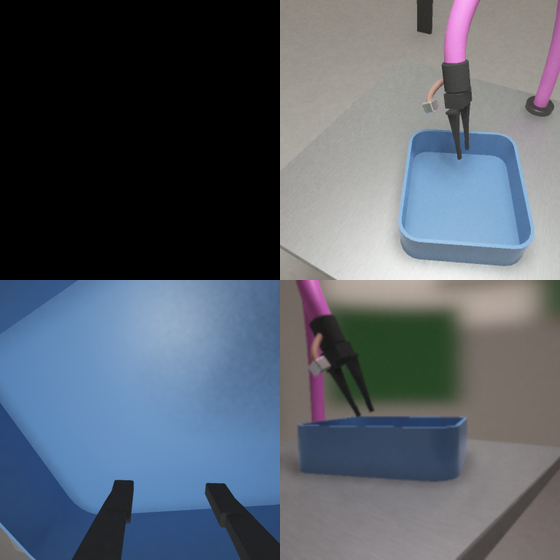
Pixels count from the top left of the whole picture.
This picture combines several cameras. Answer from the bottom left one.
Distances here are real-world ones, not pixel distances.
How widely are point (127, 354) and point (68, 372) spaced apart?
0.066 m

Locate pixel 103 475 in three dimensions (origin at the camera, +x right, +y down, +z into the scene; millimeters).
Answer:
(-45, 69, 281)

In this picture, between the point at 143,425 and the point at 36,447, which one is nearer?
the point at 143,425

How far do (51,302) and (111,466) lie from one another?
180mm

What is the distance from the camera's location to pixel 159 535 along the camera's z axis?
0.255m

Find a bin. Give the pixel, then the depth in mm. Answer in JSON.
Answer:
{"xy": [141, 410], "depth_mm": 218}

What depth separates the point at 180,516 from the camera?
0.265 meters

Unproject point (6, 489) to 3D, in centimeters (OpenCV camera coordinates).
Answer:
(-15.1, 7.9, 25.3)

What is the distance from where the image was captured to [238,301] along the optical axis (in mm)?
153

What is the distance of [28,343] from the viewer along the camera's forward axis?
217 mm

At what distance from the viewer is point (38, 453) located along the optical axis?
0.298m

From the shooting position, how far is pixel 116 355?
0.648ft

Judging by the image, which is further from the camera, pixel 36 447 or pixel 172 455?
pixel 36 447

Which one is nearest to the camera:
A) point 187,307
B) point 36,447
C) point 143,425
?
point 187,307

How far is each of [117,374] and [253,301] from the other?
0.117 m

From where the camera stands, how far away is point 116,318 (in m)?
0.181

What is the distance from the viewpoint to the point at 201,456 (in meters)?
0.225

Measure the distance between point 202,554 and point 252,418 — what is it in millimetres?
138
